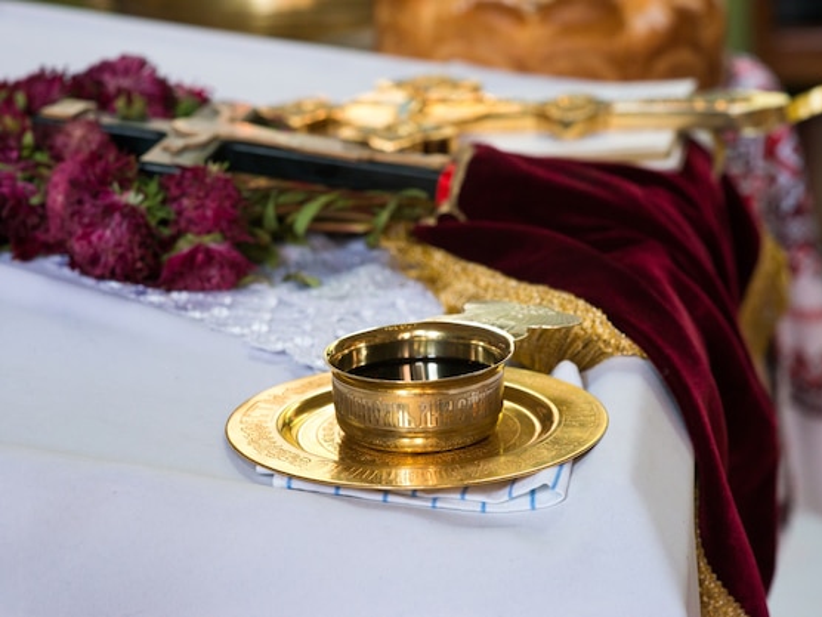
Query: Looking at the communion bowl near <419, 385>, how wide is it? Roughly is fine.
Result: 3 inches
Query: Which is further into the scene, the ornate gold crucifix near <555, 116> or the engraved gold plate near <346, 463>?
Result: the ornate gold crucifix
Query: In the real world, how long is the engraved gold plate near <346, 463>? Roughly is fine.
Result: 6 inches
